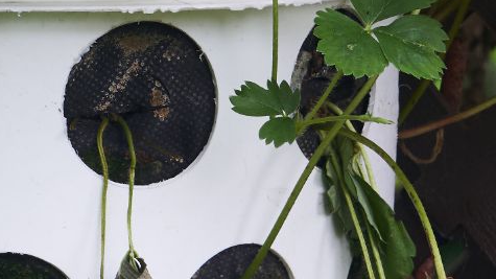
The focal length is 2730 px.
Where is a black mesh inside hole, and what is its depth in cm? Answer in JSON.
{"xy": [142, 99], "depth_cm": 103.2}
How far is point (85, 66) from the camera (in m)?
1.028
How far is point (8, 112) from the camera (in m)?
1.022
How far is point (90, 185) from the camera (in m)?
1.030
